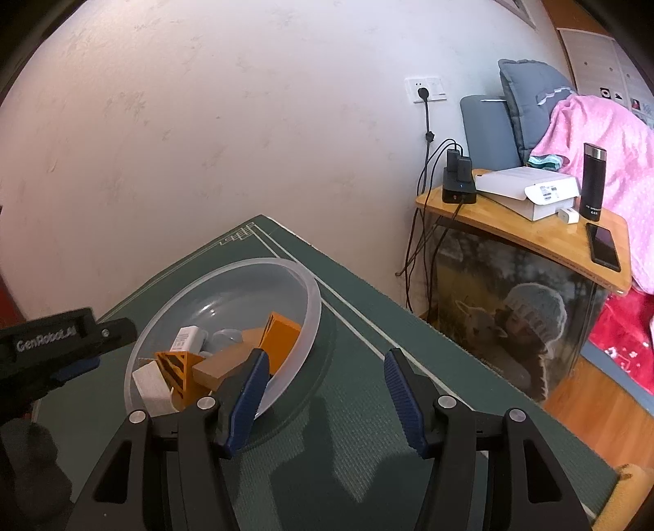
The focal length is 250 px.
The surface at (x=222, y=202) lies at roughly 0.501 metres from the camera.
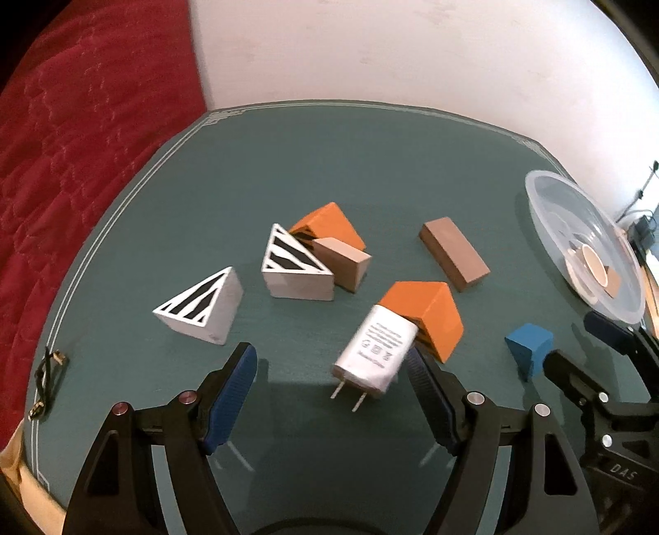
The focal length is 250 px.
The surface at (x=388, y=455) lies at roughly 0.106 metres from the camera.
